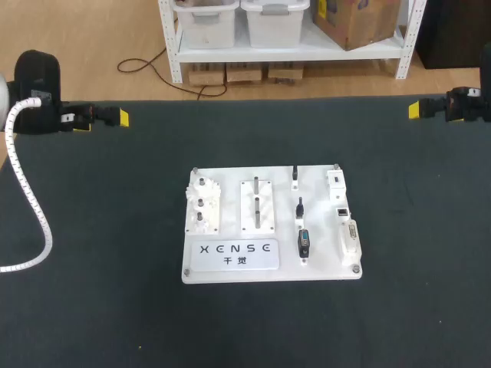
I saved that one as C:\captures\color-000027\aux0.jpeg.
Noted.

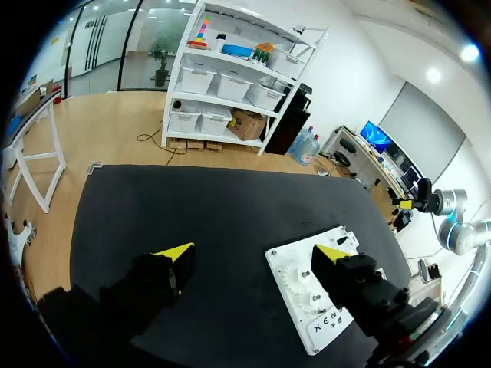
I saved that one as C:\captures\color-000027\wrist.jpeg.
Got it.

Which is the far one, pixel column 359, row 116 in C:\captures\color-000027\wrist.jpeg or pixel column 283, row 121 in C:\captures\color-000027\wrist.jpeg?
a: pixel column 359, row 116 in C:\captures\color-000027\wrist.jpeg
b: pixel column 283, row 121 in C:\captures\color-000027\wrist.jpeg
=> a
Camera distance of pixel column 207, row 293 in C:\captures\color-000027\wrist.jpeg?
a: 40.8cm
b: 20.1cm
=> b
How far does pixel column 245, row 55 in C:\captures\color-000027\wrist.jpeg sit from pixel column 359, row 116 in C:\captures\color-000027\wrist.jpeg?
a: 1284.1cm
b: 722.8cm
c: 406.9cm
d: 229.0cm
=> d
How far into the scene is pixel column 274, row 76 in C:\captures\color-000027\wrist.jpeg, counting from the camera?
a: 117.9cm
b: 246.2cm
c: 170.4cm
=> a
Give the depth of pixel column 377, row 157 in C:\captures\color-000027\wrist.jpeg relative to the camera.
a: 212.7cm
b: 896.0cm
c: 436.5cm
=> a
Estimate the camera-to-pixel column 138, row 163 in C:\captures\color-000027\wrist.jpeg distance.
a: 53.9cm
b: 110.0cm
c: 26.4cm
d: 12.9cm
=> b
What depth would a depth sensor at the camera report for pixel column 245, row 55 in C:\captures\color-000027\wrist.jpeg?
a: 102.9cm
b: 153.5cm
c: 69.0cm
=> a
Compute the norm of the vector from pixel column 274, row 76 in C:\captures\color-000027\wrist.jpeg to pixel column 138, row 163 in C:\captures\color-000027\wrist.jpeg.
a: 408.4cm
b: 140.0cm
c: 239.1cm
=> b
